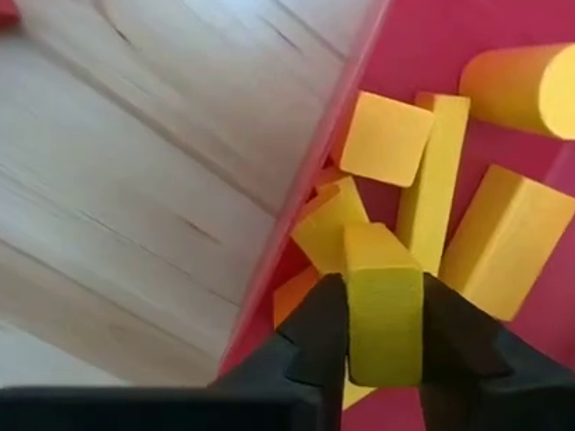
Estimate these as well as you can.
Q: distance between the yellow block at [385, 300] and pixel [25, 395]?
a) 8.8cm b) 4.4cm c) 6.3cm d) 12.4cm
Answer: c
Which is the far one, the yellow block at [385, 300] or pixel [315, 192]?
a) pixel [315, 192] b) the yellow block at [385, 300]
Answer: a
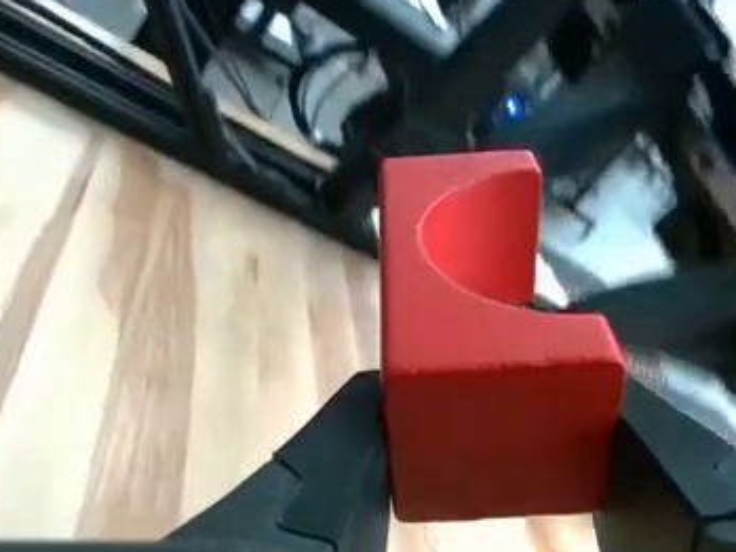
Q: distance between the red block at [494, 336] and pixel [319, 506]?
a) 5.2cm b) 3.2cm c) 8.3cm
Answer: b
Which is the far one, the red block at [494, 336] or pixel [623, 325]?
a) the red block at [494, 336] b) pixel [623, 325]
Answer: b
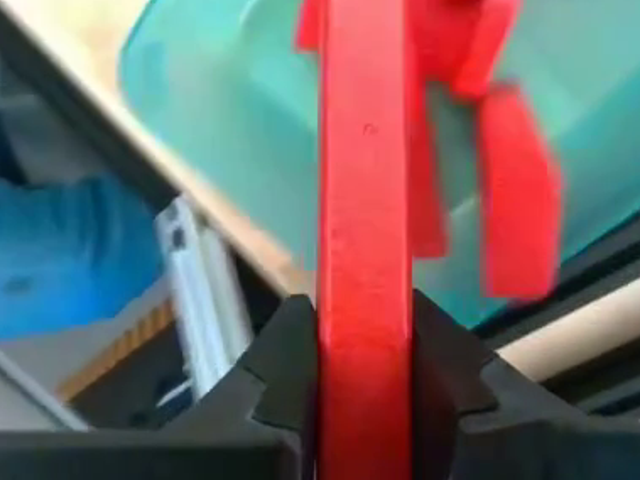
Q: distance between pixel [439, 369] and the thin red block at [365, 174]?
a) 3.1cm b) 2.0cm c) 5.0cm
Answer: a
Which is the far one, the thin red block at [365, 174] or pixel [31, 70]?
a) the thin red block at [365, 174] b) pixel [31, 70]
Answer: b
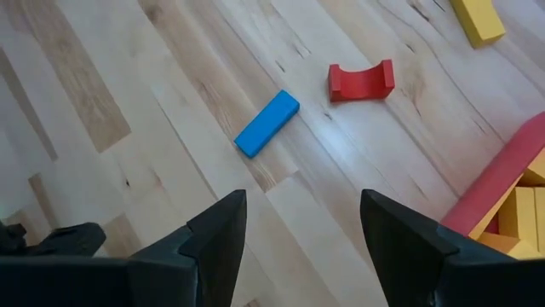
Q: distance between the loose blue block at [267, 124] and the red arch-shaped block at [360, 81]?
a) 45.6cm b) 22.0cm c) 10.6cm
Answer: c
Which is the far one, pixel [43, 89] or the red arch-shaped block at [360, 81]?
a) pixel [43, 89] b) the red arch-shaped block at [360, 81]
Answer: a
